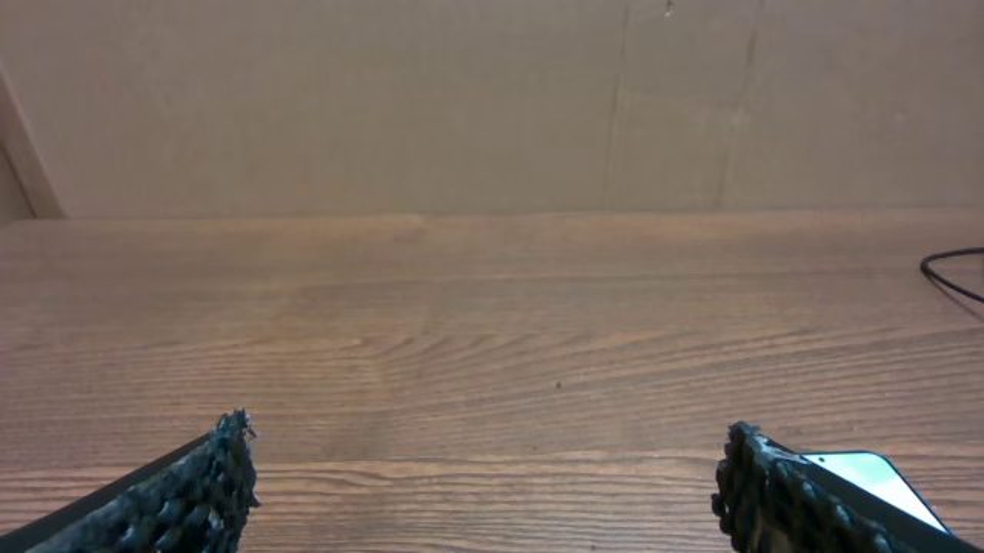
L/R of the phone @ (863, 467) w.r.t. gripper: right
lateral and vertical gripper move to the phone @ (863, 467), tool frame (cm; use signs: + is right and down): (21.0, 14.7)
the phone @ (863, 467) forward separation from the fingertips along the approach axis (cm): 13.3
